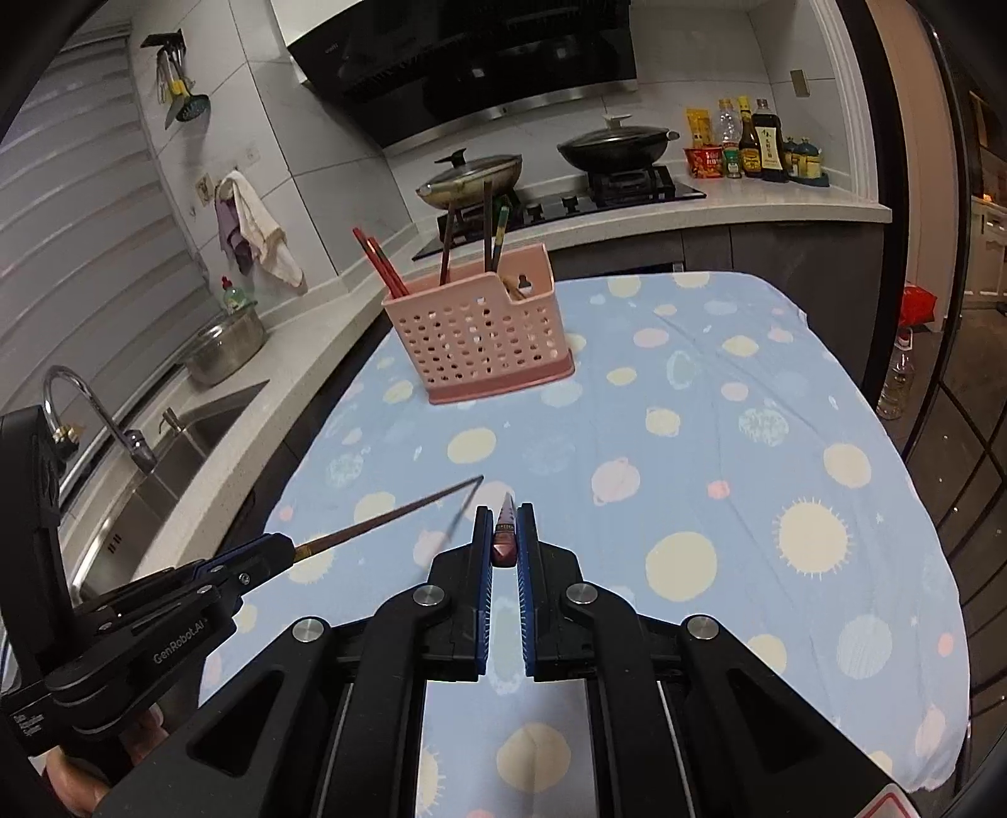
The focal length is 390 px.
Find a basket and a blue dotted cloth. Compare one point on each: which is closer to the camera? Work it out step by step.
Basket: pixel (473, 341), depth ≈ 42.0 cm
Blue dotted cloth: pixel (711, 464), depth ≈ 29.2 cm
Comparison: 29.2 < 42.0
Closer: blue dotted cloth
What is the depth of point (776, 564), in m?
0.210
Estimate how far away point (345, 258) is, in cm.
91.3
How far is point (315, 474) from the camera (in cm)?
43.8
